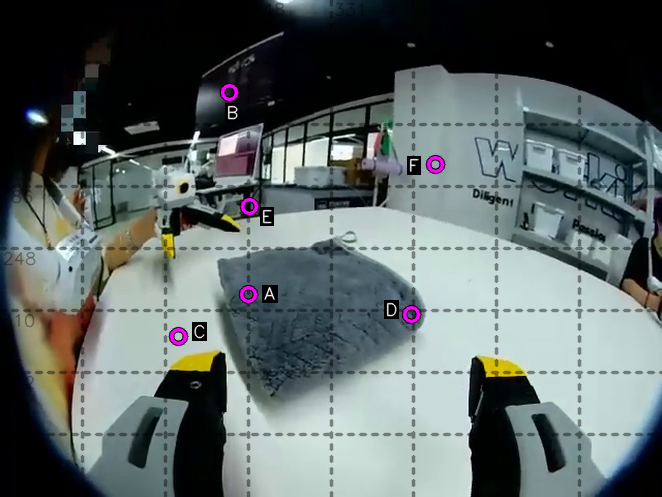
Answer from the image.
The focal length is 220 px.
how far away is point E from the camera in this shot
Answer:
Estimated at 97.0 centimetres.
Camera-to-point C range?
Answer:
Roughly 18.1 centimetres.
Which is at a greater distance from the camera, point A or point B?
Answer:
Point B sits farther back.
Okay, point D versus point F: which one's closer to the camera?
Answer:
I'd say point D.
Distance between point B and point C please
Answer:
96.9 centimetres or so.
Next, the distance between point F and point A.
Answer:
The distance is about 271.5 centimetres.
